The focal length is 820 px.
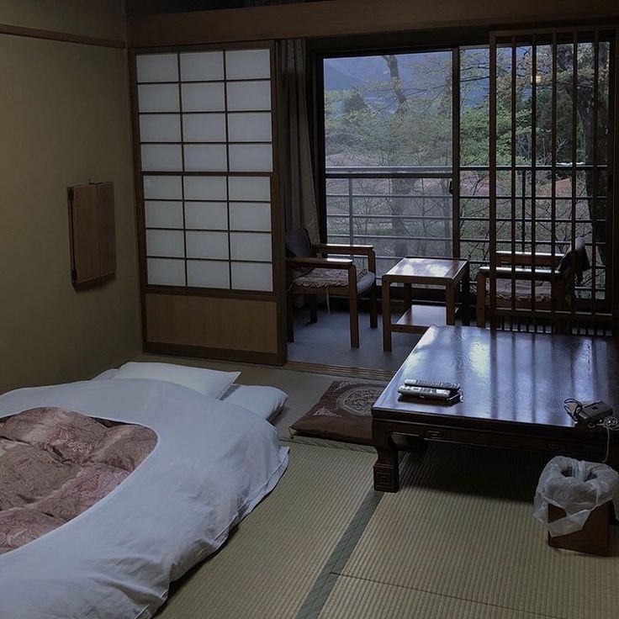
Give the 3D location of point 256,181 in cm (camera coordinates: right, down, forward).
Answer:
(-34, -83, 530)

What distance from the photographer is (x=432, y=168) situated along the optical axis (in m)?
6.64

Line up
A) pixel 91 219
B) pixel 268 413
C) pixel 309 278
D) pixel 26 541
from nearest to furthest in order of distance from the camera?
pixel 26 541, pixel 268 413, pixel 91 219, pixel 309 278

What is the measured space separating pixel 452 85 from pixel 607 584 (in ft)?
14.6

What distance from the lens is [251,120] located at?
5254 mm

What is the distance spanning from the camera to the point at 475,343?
4.24 meters

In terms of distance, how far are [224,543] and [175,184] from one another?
2.98m

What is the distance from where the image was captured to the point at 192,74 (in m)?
5.34

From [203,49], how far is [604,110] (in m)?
2.93

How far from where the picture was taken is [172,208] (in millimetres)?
5539

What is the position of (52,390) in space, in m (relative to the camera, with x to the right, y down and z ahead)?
(-1.23, 0.39, 3.95)

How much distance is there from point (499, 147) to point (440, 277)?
4.76 feet

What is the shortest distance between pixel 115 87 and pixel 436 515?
3.48m

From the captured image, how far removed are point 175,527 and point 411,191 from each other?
4408 mm

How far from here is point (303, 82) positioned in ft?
21.5

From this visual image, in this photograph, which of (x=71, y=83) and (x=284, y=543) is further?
(x=71, y=83)

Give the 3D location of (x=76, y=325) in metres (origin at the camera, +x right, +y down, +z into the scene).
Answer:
(-1.42, 0.09, 5.02)

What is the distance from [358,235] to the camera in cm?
699

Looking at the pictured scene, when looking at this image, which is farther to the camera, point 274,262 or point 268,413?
point 274,262

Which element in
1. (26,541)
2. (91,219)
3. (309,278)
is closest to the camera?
(26,541)

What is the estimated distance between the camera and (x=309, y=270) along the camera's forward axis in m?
6.13

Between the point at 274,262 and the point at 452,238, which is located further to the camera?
the point at 452,238

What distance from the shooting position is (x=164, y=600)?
276cm
